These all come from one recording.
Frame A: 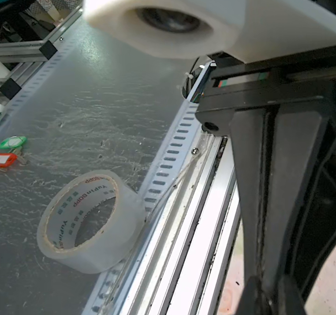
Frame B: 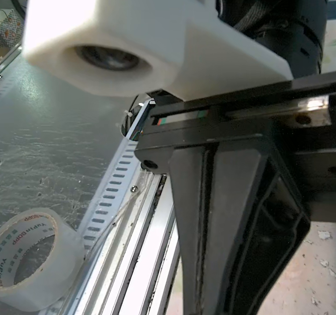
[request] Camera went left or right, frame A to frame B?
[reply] right
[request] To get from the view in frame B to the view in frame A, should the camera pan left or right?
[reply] left
